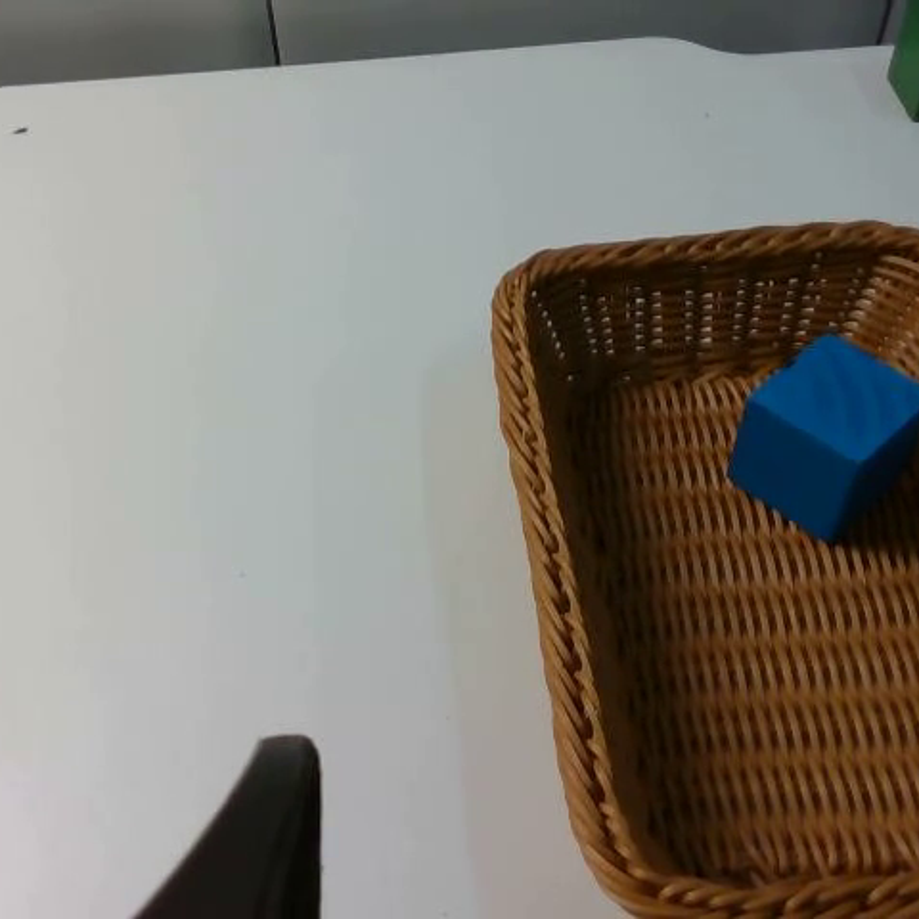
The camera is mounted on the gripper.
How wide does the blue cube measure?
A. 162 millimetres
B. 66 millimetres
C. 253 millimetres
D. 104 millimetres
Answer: B
